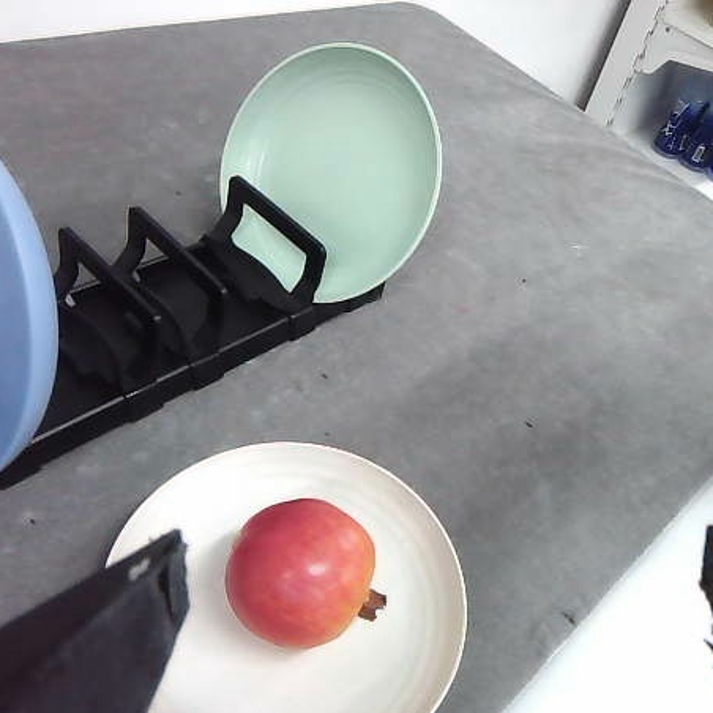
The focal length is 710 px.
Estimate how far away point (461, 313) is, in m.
0.654
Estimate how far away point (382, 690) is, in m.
0.403
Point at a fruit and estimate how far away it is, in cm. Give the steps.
Pixel: (302, 573)
Edge pixels: (258, 635), (341, 510)
Apparent span = √((341 - 258)² + (635 - 510)²) = 150 px
Real span ≈ 7.8 cm
Depth = focal length · real span / apparent span = 710 · 7.8 / 150 = 36.9 cm
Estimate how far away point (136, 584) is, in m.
0.102
